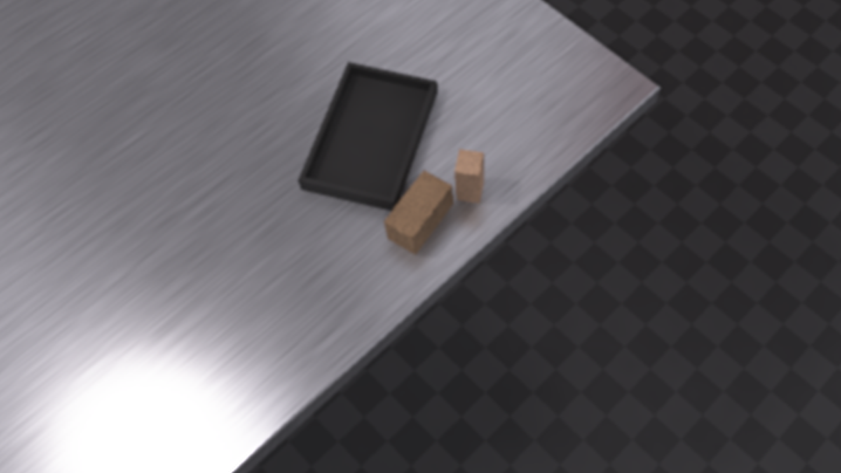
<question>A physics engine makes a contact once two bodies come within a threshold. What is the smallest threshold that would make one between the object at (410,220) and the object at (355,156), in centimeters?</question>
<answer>1.1</answer>
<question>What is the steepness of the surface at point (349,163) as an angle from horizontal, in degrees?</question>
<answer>0</answer>
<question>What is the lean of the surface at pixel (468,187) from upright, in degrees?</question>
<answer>0</answer>
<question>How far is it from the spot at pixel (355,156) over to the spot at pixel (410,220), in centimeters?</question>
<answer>11.8</answer>
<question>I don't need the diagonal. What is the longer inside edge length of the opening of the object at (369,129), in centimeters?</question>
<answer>14.4</answer>
